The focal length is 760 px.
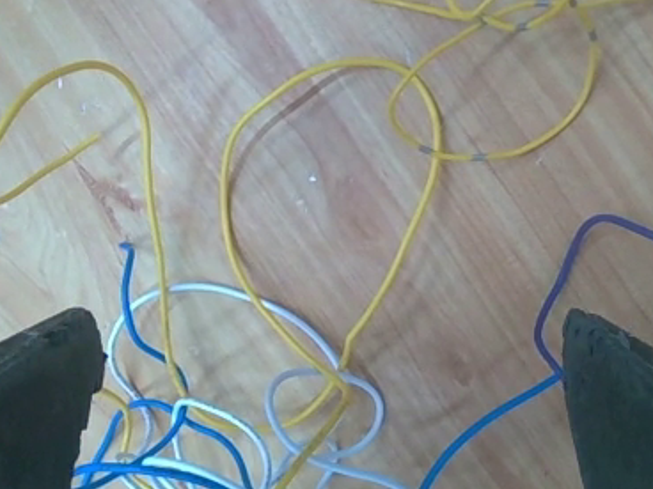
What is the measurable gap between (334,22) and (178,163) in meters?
0.060

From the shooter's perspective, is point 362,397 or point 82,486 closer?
point 362,397

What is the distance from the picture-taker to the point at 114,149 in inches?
8.78

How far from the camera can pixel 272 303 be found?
0.213 meters

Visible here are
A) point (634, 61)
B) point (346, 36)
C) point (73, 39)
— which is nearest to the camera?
point (634, 61)

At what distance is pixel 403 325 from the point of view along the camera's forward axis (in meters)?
0.204

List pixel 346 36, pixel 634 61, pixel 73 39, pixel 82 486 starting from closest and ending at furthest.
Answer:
1. pixel 634 61
2. pixel 346 36
3. pixel 73 39
4. pixel 82 486

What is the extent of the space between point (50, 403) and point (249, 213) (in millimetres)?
95

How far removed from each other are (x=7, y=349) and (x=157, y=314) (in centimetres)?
10.7

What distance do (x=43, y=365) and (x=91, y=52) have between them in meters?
0.124

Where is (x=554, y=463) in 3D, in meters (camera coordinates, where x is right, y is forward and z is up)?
(0.060, 0.197, -0.057)

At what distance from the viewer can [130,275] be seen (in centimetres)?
20.9

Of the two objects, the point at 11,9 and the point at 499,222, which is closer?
the point at 499,222

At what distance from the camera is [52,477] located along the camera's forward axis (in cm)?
12.7

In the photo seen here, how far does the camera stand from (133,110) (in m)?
0.219

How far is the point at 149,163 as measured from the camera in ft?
0.721

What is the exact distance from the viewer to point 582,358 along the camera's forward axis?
130mm

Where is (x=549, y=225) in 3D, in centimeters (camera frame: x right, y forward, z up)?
(5.6, 18.8, 0.5)

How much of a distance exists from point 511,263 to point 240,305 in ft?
0.253

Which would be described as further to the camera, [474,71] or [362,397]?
[362,397]

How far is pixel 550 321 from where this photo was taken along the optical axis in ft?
0.627

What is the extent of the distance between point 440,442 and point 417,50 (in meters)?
0.104

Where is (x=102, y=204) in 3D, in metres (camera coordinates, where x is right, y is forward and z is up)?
(-0.066, 0.227, 0.012)
